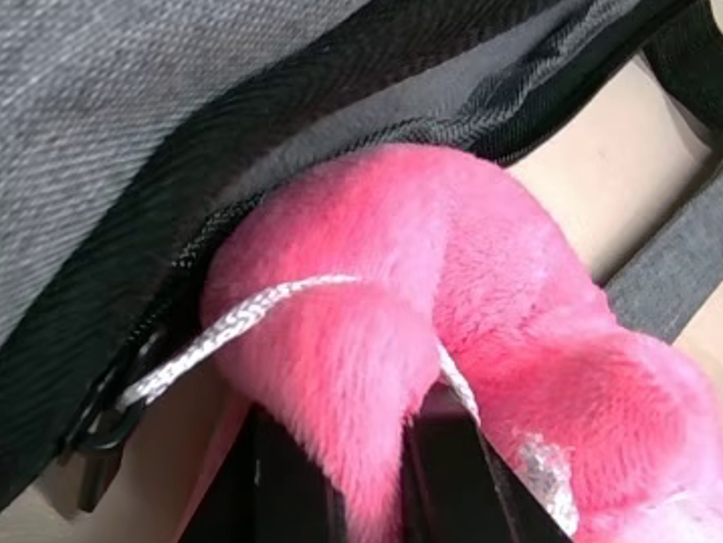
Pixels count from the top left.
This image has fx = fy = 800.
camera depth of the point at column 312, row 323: 7cm
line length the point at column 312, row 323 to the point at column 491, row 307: 3cm
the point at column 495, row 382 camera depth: 10cm
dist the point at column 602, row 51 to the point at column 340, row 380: 13cm
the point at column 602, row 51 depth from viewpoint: 18cm
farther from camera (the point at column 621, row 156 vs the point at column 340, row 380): The point at column 621, row 156
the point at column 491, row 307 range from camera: 10cm
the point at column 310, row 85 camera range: 8cm
